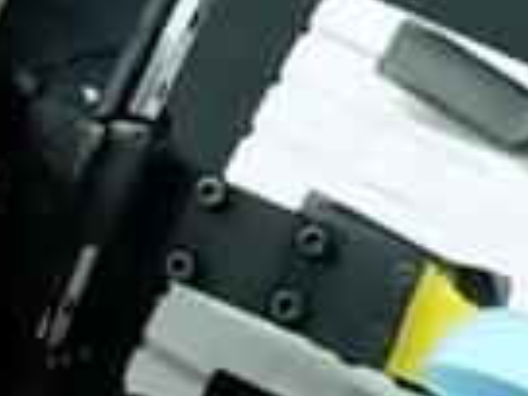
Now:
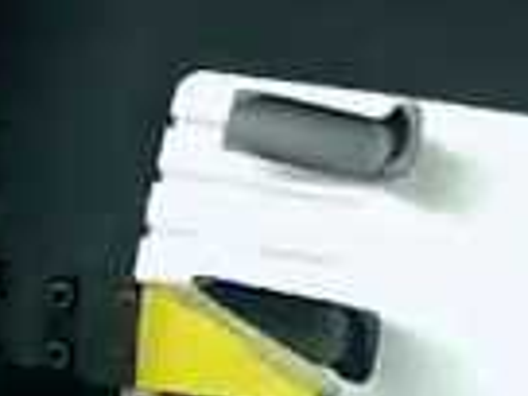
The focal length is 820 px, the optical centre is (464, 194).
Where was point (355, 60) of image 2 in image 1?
[510, 28]
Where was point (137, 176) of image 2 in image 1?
[256, 74]
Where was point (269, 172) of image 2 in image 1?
[408, 111]
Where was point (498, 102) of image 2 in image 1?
out of view
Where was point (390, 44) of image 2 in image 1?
out of view
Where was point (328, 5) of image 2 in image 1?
out of view
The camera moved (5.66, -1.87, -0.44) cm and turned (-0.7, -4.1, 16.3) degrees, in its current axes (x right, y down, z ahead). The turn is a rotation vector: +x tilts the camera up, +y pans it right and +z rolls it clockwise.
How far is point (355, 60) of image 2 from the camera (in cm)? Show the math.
Same point in image 1: (510, 28)
Lens distortion: small
Without the rotation = (510, 28) rotated by (0.7, 4.1, -16.3) degrees = (518, 2)
Disparity in x = 518 - 355 = 163 px
Pixels from centre = 518 - 464 = 54 px
Depth = (focal length * move right - pixels from centre * move ahead) / disparity = (820 * 5.66 - 54 * (-0.44)) / 163 = (4641.2 - (-23.76)) / 163 = 4664.96 / 163 = 28.6 cm
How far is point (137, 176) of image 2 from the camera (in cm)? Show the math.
Same point in image 1: (256, 74)
Lens distortion: too large to triangulate
Estimated depth ≈ 29.2 cm
